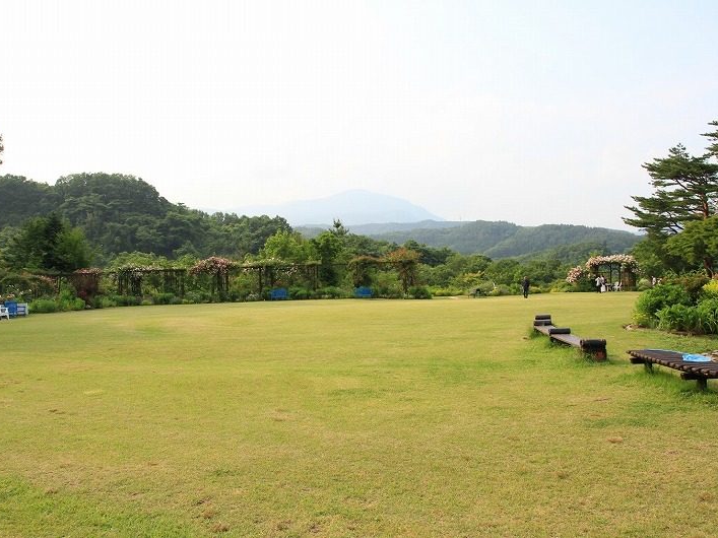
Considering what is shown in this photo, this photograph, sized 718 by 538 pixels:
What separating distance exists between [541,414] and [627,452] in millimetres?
1138

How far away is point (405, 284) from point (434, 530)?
27.4m

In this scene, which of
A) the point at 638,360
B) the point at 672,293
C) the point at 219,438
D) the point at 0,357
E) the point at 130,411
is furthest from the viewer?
the point at 672,293

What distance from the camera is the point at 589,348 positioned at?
25.4 feet

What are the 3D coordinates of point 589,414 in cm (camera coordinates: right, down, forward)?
(215, 136, 537)

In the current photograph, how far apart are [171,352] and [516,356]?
5.82 m

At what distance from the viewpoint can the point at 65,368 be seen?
814cm

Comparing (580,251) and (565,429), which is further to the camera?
(580,251)

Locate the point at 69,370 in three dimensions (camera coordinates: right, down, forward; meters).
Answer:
(-4.15, 1.45, 8.06)

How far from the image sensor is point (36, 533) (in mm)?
3132

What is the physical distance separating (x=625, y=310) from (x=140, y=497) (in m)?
15.4

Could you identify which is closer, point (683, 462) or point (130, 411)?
point (683, 462)

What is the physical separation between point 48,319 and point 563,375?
16585 mm

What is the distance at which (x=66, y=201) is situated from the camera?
54.9m

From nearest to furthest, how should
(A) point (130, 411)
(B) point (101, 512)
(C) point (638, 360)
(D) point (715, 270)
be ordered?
(B) point (101, 512)
(A) point (130, 411)
(C) point (638, 360)
(D) point (715, 270)

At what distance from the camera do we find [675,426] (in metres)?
4.90

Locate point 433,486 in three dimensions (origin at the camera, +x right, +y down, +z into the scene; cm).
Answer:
(48, 142, 372)

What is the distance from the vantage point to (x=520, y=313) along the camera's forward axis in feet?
54.2

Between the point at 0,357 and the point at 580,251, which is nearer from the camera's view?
the point at 0,357

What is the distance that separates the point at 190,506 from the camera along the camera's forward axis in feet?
11.3

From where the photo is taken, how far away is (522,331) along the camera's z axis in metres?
11.8

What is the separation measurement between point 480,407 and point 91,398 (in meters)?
4.22

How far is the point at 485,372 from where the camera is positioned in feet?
24.9
